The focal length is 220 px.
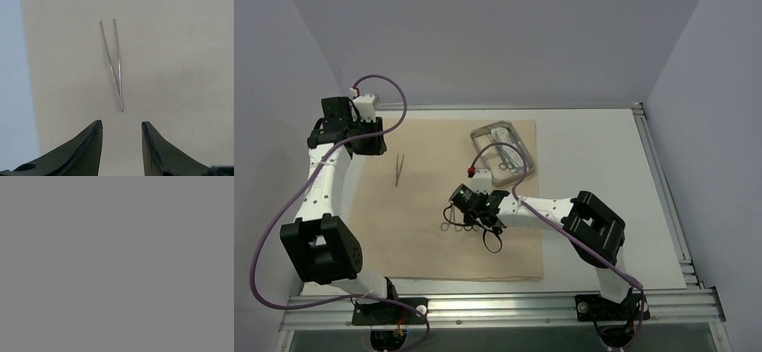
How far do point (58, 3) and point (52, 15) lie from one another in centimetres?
1.9

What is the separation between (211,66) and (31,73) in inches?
10.78

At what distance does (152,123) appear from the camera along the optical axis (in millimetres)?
341

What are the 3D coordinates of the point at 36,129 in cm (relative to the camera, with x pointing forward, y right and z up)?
(34.6, -12.4, -6.4)

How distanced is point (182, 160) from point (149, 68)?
266mm

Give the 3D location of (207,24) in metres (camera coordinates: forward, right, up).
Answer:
(0.335, 0.138, 0.097)

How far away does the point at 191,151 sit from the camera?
339 mm

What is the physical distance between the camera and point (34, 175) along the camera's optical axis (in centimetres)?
6.1

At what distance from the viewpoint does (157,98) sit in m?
0.340

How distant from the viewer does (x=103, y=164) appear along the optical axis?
0.344 m

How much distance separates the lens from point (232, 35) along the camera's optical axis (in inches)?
13.15

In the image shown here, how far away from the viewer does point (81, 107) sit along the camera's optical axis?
343 millimetres

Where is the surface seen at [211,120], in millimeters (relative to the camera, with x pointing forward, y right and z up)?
(337, 148, -50)

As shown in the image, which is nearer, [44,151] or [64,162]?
[64,162]

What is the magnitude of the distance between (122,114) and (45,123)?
0.119 metres

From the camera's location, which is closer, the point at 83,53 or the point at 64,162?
the point at 64,162

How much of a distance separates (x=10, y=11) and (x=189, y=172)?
360mm

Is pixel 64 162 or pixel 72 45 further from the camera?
pixel 72 45

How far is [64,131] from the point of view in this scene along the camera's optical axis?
34.5 centimetres

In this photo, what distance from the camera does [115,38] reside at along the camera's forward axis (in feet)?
1.115

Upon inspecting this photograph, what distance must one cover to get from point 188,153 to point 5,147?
0.286m
